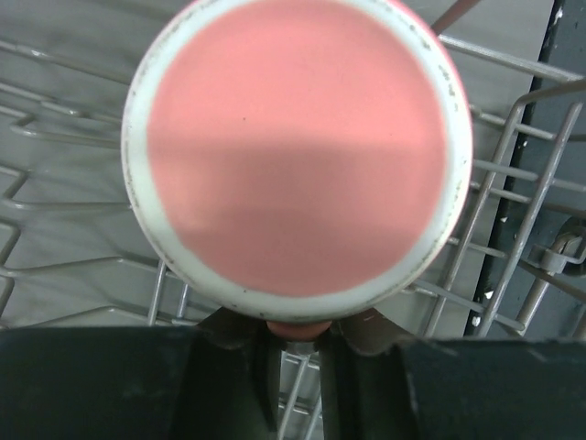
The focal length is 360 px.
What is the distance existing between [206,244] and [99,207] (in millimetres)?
130

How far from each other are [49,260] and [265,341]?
0.15 m

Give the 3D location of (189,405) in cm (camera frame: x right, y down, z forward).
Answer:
(-1.3, 2.2, 4.3)

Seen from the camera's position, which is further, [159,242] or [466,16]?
[466,16]

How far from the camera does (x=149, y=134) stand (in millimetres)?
73

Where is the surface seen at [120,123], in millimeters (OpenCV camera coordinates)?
(-84, -46, 168)

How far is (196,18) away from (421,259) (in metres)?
0.07

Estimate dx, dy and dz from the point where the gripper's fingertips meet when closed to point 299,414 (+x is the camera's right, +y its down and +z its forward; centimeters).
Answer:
(0.0, 8.9, 4.9)

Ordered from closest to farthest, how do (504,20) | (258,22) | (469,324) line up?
(258,22)
(504,20)
(469,324)

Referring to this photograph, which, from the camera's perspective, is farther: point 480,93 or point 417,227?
point 480,93

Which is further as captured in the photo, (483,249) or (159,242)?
(483,249)

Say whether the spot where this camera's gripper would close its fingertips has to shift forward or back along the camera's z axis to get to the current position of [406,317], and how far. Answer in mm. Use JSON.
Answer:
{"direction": "forward", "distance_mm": 37}

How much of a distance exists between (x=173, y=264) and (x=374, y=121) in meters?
0.05

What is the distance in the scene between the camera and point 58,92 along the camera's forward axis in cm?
16.6

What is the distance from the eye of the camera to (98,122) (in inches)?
6.63

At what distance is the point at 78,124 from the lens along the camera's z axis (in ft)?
0.55

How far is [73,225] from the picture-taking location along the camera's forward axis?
0.591 feet

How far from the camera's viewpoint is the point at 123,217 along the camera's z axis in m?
0.18

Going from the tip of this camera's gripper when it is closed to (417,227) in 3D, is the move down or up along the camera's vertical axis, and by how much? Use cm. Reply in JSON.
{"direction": "up", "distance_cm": 1.8}

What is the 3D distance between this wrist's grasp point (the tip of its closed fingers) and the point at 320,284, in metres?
0.08

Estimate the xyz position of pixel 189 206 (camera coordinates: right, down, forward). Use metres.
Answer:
(-0.022, -0.003, 0.074)

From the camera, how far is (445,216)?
73 millimetres

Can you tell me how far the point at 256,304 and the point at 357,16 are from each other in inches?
2.43

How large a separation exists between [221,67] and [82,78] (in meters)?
0.13

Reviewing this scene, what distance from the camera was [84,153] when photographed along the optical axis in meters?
0.17

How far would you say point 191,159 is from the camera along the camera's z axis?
7.3cm

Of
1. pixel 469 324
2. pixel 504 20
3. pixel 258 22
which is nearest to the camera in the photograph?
pixel 258 22
